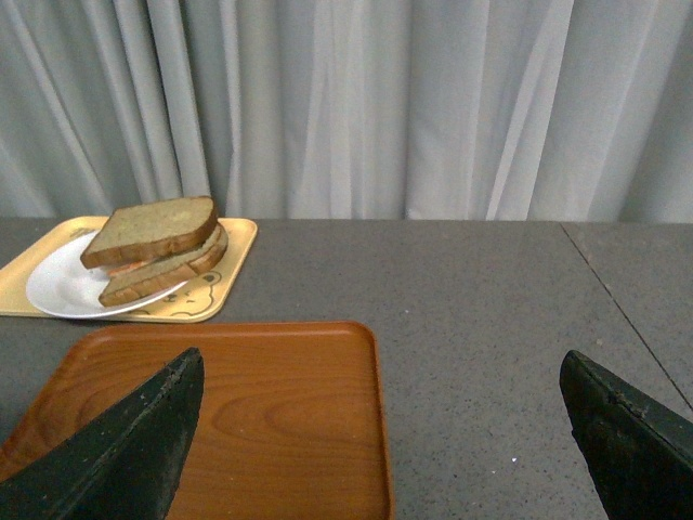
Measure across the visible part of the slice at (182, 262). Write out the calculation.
True size ≈ 15.1 cm
Edges: (102, 304), (227, 240)
Apparent size = sqrt((227 - 102)^2 + (304 - 240)^2) = 140 px
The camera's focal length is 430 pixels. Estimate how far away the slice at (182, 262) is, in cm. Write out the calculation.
Distance = focal length * true size / apparent size = 430 * 15.1 / 140 = 46.4 cm
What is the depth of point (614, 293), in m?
0.515
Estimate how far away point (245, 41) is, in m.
0.544
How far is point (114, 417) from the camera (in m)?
0.074
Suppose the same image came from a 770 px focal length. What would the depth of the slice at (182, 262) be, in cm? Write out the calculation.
Distance = focal length * true size / apparent size = 770 * 15.1 / 140 = 83.0 cm
